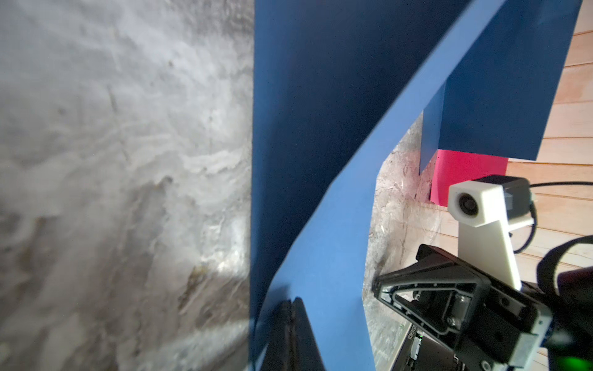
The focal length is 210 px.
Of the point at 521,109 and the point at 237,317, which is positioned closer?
the point at 237,317

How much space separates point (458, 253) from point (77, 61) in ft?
0.901

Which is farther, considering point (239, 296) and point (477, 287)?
point (477, 287)

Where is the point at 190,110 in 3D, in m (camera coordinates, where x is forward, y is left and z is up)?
(0.055, 0.027, 0.019)

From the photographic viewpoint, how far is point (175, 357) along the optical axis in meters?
0.062

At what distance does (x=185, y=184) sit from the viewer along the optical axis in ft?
0.187

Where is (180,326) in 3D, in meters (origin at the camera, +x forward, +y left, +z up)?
(0.061, 0.033, -0.039)

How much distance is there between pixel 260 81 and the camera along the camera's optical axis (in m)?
0.068

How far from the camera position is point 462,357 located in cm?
17.4

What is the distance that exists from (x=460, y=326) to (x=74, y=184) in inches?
10.08

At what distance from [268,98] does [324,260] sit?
83mm

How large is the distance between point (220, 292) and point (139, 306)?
2.3 cm

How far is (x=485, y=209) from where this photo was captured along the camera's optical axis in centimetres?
16.6

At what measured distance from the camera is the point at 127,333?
0.052 metres

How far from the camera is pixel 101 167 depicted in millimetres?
45

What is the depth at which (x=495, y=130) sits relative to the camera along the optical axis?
0.864 feet

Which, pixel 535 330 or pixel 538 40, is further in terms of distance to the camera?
pixel 538 40
